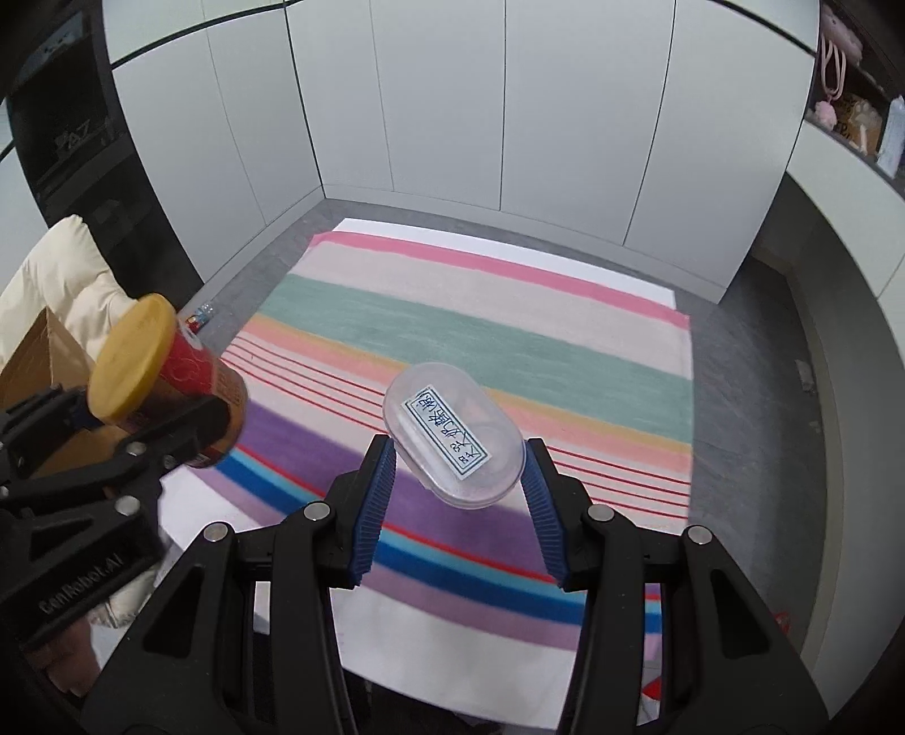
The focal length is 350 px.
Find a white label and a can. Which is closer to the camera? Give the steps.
White label: at (457, 445), depth ≈ 11.1 cm
Can: at (164, 376), depth ≈ 8.8 cm
Comparison: 8.8 < 11.1
Closer: can
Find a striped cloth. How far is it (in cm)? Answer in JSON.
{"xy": [586, 363], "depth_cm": 35.8}
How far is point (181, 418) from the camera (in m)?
0.09
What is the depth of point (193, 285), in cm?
102.9
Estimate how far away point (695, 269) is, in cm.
98.2
